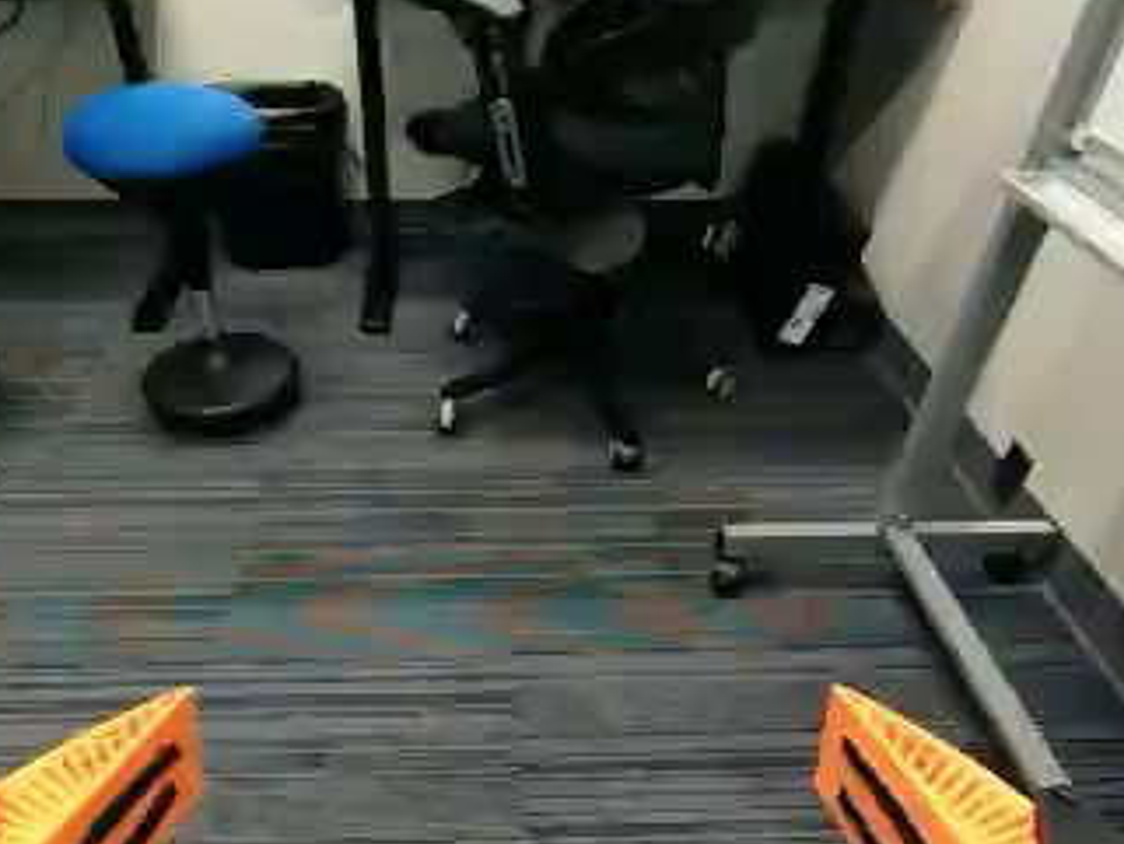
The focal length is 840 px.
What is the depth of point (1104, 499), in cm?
125.4
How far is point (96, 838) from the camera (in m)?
0.15
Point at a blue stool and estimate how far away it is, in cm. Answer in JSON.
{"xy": [162, 145], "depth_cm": 128.0}
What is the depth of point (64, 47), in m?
2.05
